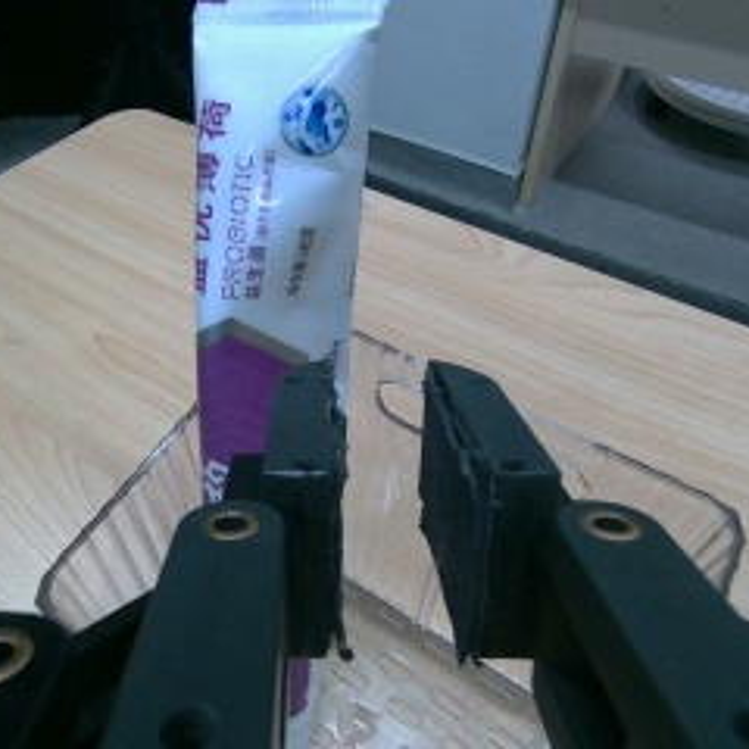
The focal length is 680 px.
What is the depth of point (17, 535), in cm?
25.8
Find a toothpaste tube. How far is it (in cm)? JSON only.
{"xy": [282, 51], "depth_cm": 12.0}
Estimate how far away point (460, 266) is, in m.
0.365
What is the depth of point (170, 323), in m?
0.336
